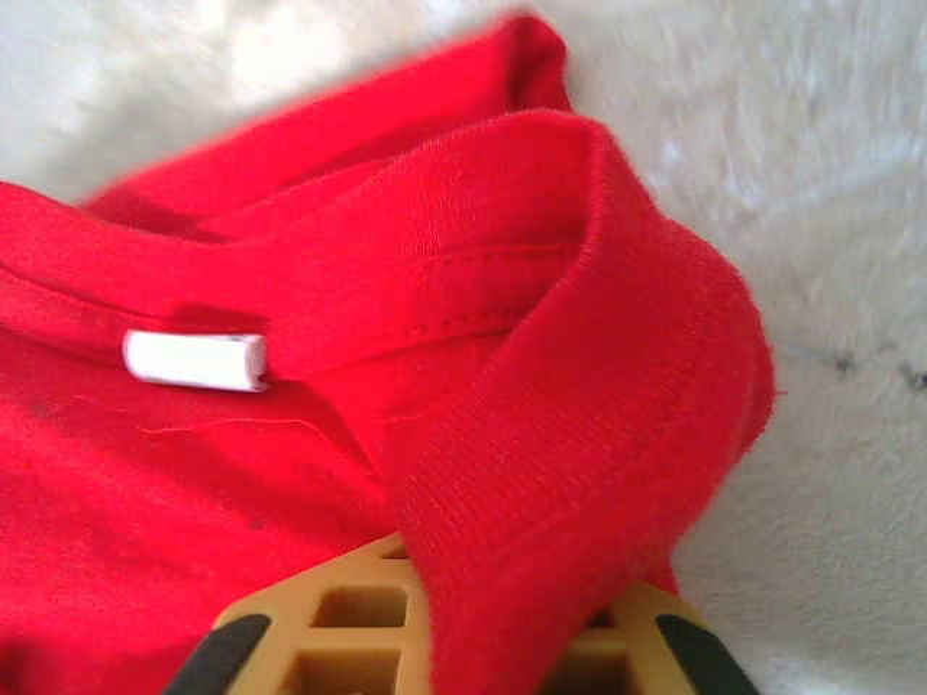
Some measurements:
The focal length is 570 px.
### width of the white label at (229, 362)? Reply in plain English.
The estimated width of the white label at (229, 362) is 0.4 in.

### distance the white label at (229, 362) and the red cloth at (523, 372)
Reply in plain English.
Straight-line distance, the white label at (229, 362) to the red cloth at (523, 372): 2.5 in.

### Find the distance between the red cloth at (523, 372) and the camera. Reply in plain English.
In camera coordinates, the red cloth at (523, 372) has a depth of 2.7 in.

